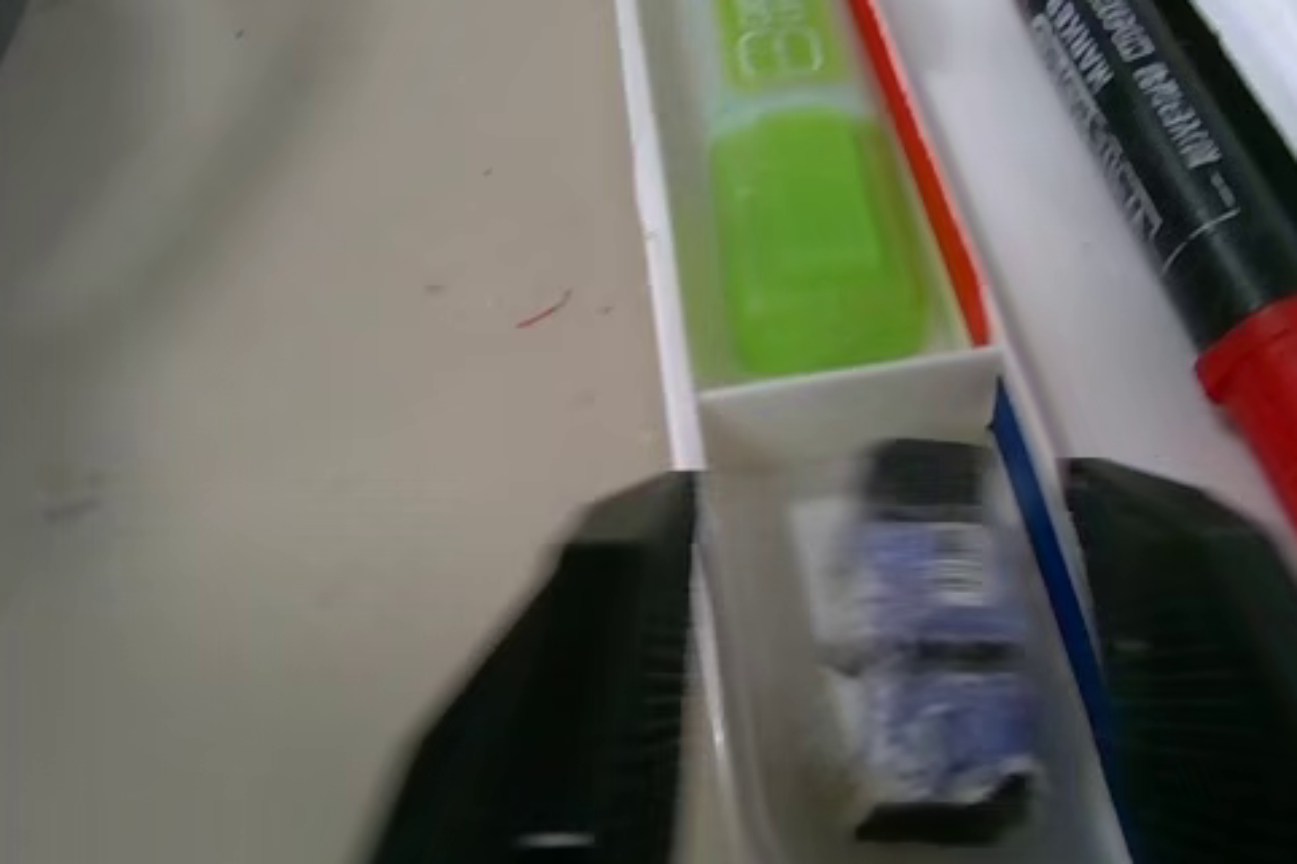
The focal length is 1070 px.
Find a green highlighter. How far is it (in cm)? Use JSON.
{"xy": [813, 219], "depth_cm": 13.8}
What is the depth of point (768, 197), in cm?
14.1
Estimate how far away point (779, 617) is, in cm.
12.3
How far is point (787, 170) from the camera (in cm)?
14.3
